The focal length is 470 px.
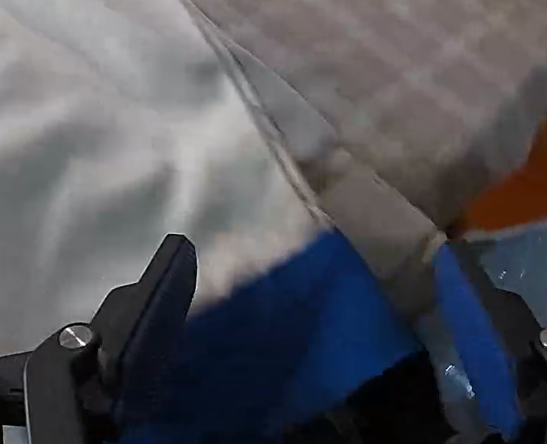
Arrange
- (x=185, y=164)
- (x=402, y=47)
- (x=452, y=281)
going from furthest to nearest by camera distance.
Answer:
(x=402, y=47)
(x=185, y=164)
(x=452, y=281)

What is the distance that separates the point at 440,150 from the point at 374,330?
0.096 meters

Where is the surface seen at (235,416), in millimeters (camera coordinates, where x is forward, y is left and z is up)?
(127, 12, -57)

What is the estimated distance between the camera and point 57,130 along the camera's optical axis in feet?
0.563

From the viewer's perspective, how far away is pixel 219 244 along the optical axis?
0.484 ft

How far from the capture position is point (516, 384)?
0.069 metres

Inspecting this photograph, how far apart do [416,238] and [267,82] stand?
0.086 meters

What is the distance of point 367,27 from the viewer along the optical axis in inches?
8.49

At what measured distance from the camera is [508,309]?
86 mm

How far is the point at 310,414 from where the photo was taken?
129 millimetres

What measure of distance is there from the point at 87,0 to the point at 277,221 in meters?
0.153

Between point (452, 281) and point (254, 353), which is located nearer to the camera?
point (452, 281)

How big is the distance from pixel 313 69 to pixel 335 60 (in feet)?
0.042

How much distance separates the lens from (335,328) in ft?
0.444

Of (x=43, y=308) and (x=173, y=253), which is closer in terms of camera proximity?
(x=173, y=253)

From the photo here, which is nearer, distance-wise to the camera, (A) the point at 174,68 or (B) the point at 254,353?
(B) the point at 254,353

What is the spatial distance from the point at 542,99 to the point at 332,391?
0.197 metres

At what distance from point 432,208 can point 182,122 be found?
10.9cm

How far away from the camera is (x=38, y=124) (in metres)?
0.172

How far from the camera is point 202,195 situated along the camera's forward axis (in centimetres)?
15.5

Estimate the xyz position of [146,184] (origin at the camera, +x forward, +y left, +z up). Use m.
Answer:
(0.159, 0.044, 0.012)

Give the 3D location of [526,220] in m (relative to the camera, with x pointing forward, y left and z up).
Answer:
(0.557, -0.332, -0.010)

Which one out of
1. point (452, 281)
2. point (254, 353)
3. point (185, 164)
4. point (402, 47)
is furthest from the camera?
point (402, 47)
